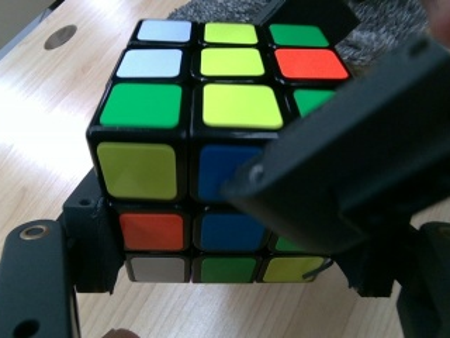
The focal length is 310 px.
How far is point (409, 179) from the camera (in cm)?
4.3
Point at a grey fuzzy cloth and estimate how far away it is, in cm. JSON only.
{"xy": [394, 20], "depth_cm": 18.5}
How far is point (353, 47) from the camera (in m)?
0.18
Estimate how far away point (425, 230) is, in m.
0.06
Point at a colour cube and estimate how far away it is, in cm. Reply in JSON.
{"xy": [215, 82], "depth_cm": 6.0}
